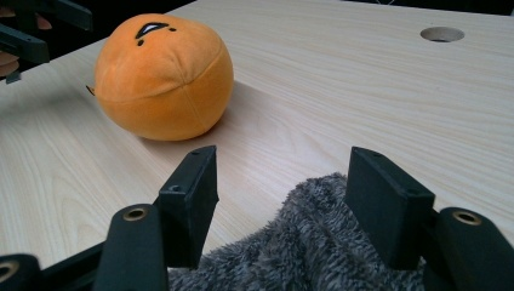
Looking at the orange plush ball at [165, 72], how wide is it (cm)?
11.9
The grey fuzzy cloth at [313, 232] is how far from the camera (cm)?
12.2
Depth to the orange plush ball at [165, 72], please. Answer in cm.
20.3
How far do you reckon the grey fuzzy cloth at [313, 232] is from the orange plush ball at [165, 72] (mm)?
159
